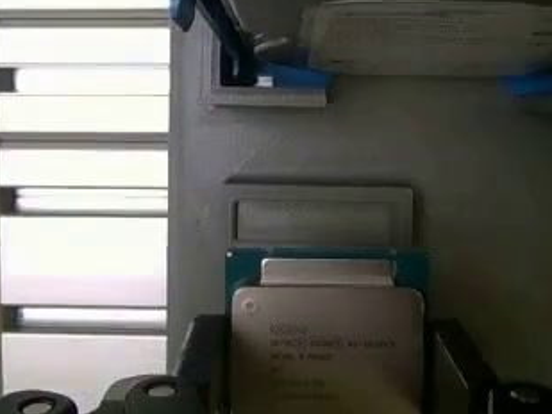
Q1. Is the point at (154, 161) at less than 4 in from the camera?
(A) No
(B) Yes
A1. (A)

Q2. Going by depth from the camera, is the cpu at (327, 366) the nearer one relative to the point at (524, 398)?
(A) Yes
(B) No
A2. (B)

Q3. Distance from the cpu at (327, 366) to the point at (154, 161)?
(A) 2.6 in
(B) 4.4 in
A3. (B)

